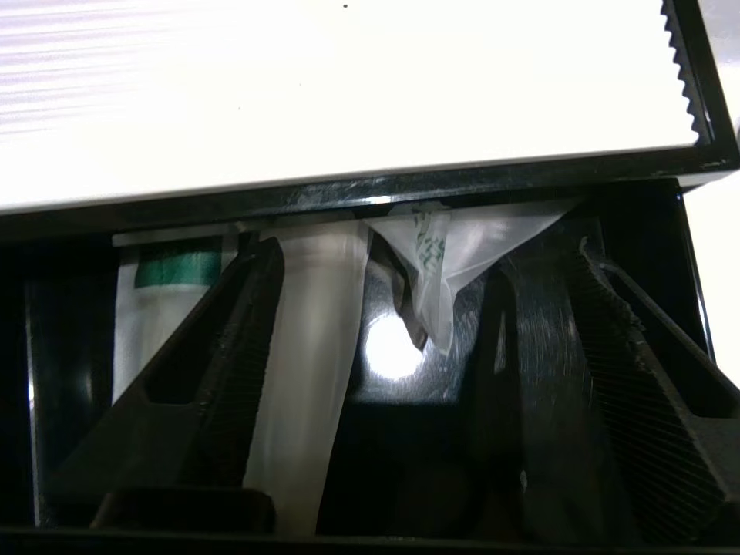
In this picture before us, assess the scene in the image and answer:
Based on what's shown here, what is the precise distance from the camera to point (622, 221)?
0.164m

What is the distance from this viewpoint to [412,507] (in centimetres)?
16.6

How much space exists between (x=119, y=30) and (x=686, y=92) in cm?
15.2

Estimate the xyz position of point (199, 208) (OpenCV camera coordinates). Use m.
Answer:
(-0.040, -0.016, 0.118)

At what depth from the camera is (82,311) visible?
16.4 centimetres

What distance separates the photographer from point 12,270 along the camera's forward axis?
0.142m

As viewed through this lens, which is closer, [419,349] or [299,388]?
[299,388]

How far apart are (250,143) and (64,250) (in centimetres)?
5.4

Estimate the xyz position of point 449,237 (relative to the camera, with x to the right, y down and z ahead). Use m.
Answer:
(0.024, -0.012, 0.153)

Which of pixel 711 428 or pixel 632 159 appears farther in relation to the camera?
pixel 632 159

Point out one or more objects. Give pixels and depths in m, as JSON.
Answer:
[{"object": "crumpled packet", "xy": [446, 262], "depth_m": 0.156}, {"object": "slim tube", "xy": [308, 346], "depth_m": 0.156}]

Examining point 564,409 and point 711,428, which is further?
point 564,409

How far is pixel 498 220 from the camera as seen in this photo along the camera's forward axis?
158 mm

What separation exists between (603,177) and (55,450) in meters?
0.178

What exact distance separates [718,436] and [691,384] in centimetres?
1.4

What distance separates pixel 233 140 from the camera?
0.122 meters

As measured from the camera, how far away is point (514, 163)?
0.412ft

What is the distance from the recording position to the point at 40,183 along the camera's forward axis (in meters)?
0.118
